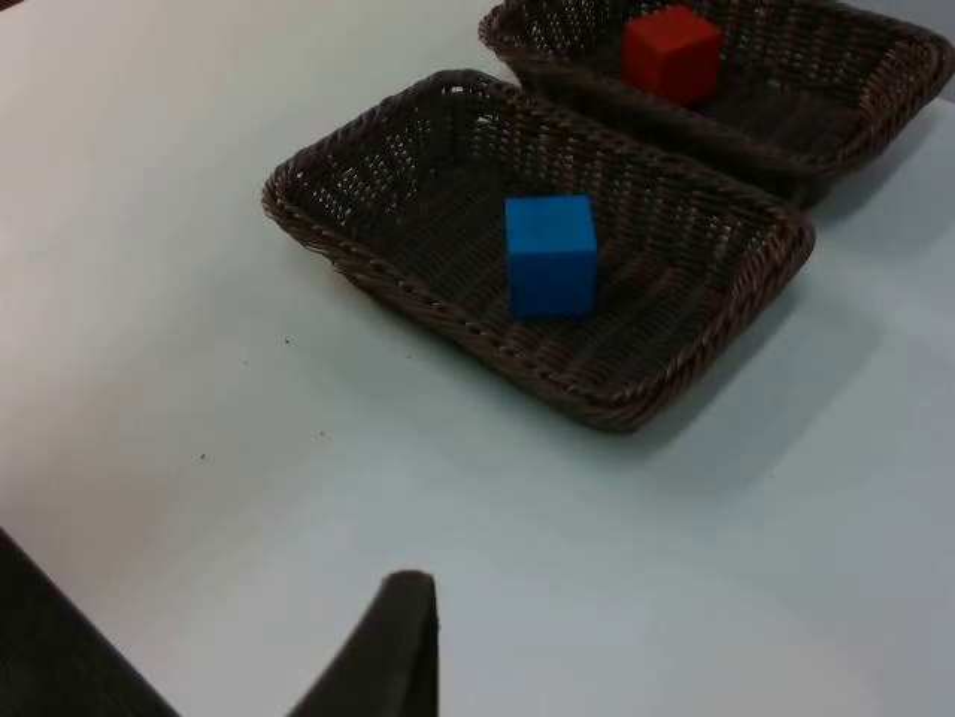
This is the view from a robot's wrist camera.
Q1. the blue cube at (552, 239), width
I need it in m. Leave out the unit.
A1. 0.048

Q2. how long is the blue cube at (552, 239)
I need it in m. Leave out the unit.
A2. 0.068

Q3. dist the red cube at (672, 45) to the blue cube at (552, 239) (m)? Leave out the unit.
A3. 0.213

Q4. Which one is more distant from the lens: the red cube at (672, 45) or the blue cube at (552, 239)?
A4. red cube

